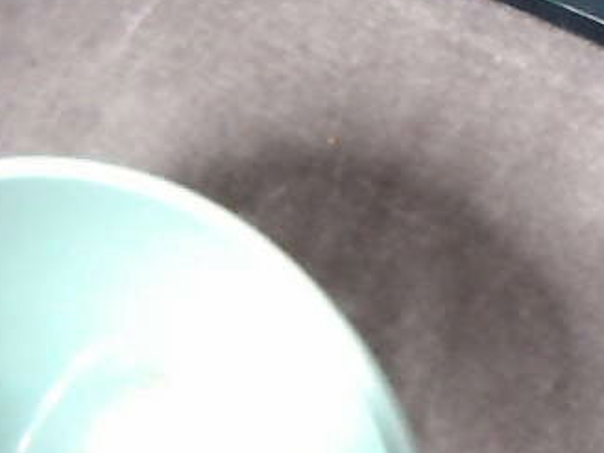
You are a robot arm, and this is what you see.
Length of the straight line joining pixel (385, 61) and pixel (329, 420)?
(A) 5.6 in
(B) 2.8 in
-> B
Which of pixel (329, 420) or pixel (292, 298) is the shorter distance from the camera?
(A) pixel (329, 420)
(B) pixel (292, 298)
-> B
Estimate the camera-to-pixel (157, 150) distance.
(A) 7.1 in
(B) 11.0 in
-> A
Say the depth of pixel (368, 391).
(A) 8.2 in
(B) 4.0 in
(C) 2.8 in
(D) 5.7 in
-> B
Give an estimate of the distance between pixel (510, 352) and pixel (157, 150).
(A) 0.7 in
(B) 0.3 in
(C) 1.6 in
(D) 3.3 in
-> D
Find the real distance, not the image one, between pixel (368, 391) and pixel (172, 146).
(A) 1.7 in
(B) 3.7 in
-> B
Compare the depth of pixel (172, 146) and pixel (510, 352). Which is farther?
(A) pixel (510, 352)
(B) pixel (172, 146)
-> B
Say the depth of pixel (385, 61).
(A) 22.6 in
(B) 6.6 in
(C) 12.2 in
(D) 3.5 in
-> B
